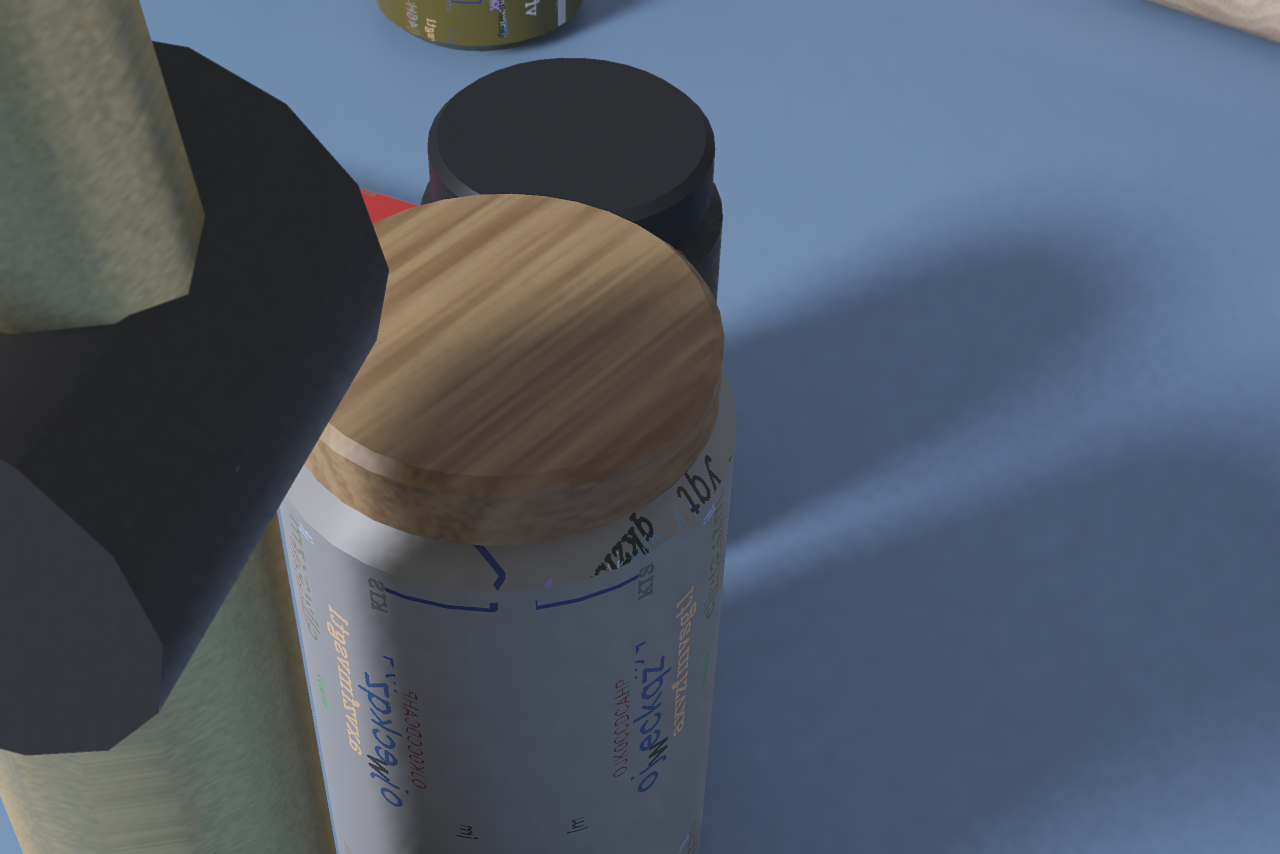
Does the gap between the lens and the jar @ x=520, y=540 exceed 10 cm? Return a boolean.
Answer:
true
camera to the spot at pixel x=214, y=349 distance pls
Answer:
about 18.2 cm
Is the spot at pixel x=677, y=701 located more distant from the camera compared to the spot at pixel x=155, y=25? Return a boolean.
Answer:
false
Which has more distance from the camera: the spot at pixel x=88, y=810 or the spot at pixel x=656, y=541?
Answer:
the spot at pixel x=656, y=541
